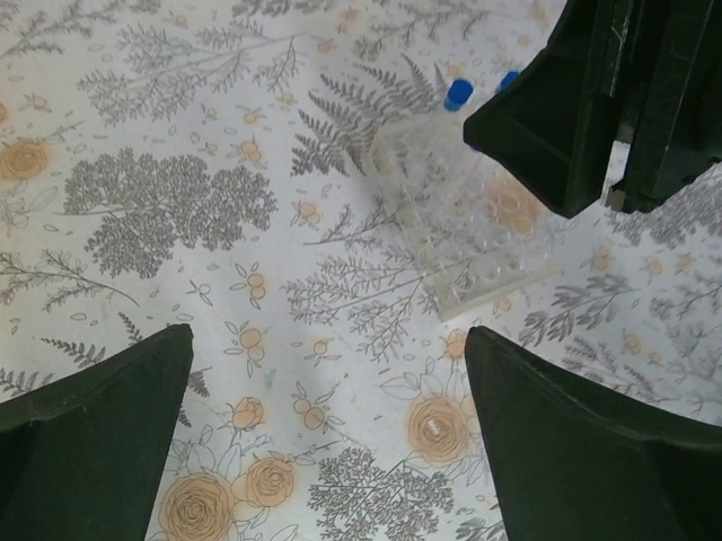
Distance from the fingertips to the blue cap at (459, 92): 0.19 m.
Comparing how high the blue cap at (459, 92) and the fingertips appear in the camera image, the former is higher.
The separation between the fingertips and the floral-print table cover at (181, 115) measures 0.25 m.
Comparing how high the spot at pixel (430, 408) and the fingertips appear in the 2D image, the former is lower.
